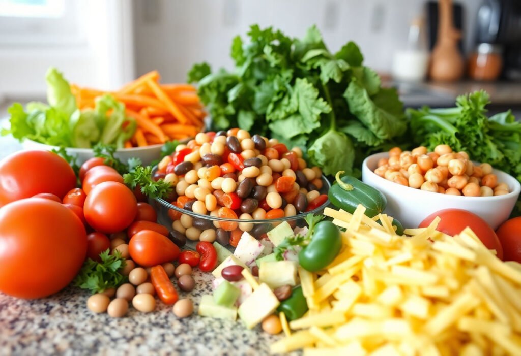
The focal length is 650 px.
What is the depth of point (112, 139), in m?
0.801
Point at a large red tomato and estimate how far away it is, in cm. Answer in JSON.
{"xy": [463, 221], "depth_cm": 58.5}
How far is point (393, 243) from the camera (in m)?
0.517
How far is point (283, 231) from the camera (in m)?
0.591
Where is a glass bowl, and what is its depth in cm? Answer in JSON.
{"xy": [241, 224], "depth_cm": 59.4}
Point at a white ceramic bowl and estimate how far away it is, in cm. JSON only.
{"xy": [88, 153], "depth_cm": 73.4}
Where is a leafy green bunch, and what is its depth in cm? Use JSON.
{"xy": [304, 96], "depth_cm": 73.6}
